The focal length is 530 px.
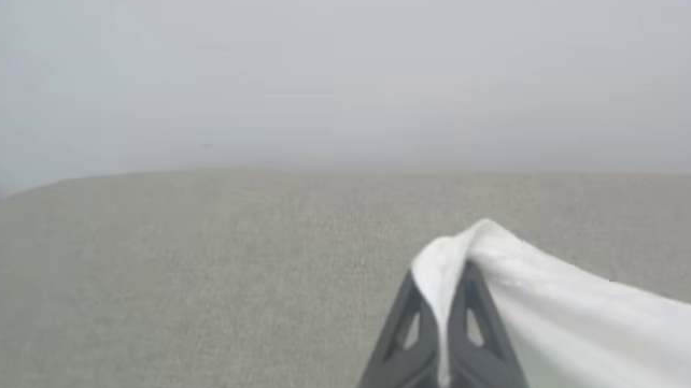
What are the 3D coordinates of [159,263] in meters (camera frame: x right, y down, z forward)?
(-0.114, 0.045, 0.362)

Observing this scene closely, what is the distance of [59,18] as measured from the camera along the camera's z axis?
577mm

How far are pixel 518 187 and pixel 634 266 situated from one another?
0.122 meters

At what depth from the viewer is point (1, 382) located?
29.9 centimetres

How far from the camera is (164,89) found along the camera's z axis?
23.88 inches

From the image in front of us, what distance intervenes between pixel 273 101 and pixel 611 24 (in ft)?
1.158

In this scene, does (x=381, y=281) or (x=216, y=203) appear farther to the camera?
(x=216, y=203)

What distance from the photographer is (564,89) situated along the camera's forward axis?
1.745 ft

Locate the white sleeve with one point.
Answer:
(602, 374)

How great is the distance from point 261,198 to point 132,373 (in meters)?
0.164

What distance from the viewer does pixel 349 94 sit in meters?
0.576

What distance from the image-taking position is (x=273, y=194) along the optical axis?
42.4 cm

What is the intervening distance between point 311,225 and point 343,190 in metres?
0.051

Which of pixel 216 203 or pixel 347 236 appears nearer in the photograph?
pixel 347 236

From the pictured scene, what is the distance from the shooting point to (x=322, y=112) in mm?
593

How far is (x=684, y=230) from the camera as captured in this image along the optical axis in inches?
13.11

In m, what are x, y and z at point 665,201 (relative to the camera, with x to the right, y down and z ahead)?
(0.245, 0.004, 0.368)

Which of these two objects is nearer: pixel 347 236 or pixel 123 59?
pixel 347 236

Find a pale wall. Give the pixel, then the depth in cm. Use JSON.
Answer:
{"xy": [473, 8], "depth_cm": 50.3}
